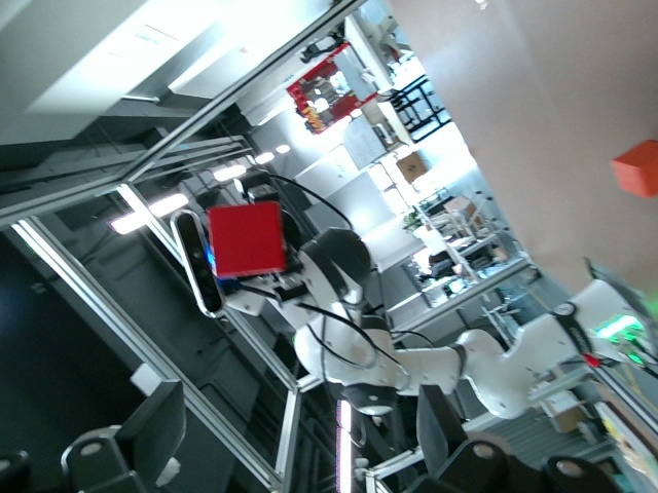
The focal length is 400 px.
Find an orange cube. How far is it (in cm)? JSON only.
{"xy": [637, 167], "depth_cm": 48.4}
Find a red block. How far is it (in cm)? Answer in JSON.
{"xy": [247, 238], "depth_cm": 30.9}
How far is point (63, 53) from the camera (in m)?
2.562
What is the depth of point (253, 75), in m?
1.378
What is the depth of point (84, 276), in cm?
110.9
